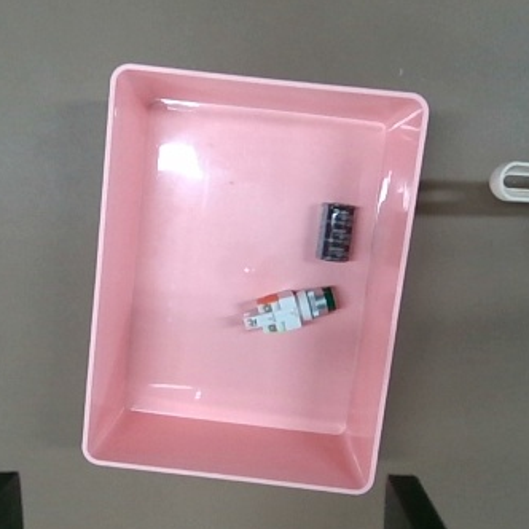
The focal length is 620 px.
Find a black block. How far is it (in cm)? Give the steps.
Position in the image: (338, 228)
Opposite edges: (333, 260), (339, 204)
Apparent size = sqrt((339 - 333)^2 + (260 - 204)^2) = 56 px
Physical size ≈ 5.0 cm
Distance from the camera = focal length * physical size / apparent size = 620 * 5.0 / 56 = 55.4 cm
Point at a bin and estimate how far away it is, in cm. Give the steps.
Position in the image: (118, 273)
Opposite edges: (97, 264), (400, 296)
Apparent size = sqrt((400 - 97)^2 + (296 - 264)^2) = 305 px
Physical size ≈ 24.3 cm
Distance from the camera = focal length * physical size / apparent size = 620 * 24.3 / 305 = 49.4 cm
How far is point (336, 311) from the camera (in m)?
0.587
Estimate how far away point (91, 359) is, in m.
0.494
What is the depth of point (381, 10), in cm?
55.2
